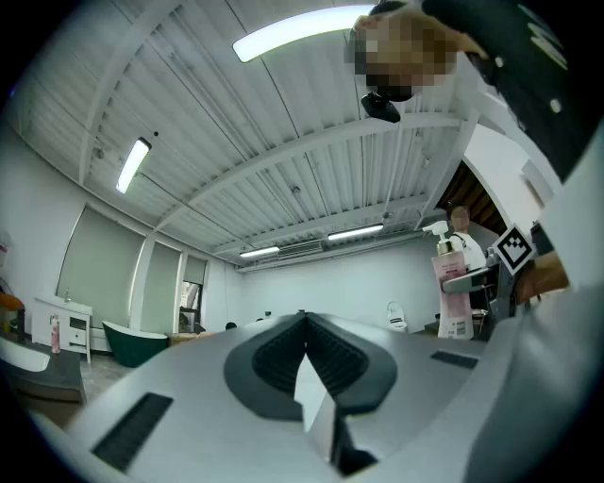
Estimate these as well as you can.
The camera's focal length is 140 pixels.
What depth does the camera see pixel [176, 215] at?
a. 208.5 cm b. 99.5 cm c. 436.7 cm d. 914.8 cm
a
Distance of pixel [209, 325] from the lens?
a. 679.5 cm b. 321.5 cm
b
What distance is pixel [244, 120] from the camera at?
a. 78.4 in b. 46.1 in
b
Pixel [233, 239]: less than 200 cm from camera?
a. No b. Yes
a
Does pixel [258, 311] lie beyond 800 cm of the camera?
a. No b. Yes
a
